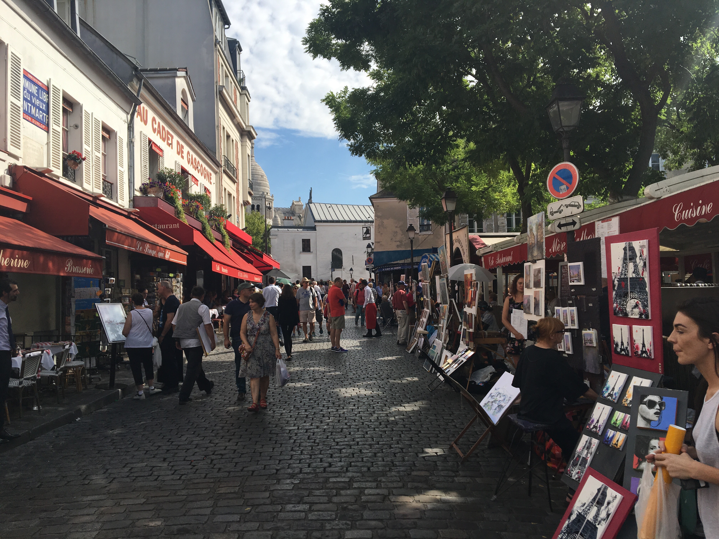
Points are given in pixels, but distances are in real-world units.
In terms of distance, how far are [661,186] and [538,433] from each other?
270 centimetres

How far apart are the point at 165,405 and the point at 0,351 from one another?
2.70 m

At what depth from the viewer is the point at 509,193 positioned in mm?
26266

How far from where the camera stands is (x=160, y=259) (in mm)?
15805

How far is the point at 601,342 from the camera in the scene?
214 inches

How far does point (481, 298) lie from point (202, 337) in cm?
549

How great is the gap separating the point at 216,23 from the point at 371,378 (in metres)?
24.8

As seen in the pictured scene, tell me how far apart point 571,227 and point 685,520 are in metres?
3.60

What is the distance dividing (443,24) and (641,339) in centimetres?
802

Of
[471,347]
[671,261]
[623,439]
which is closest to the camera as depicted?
[623,439]

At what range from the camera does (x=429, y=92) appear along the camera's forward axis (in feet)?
38.2

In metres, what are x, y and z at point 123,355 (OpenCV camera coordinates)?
(-5.43, 1.99, 12.82)

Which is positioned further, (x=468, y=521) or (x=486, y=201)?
(x=486, y=201)

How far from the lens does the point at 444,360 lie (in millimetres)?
8648

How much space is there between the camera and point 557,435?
174 inches

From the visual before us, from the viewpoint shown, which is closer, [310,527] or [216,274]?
[310,527]

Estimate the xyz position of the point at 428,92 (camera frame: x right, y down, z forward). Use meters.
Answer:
(1.37, -3.53, 11.09)

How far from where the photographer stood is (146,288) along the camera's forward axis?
15727mm

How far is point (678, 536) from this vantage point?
7.84ft

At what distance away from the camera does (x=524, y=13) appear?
916 cm

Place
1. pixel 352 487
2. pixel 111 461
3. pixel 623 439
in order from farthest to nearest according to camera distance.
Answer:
pixel 111 461 → pixel 352 487 → pixel 623 439

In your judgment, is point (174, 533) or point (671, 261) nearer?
point (174, 533)

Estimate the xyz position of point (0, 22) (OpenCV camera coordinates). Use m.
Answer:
(-5.91, -4.07, 9.16)
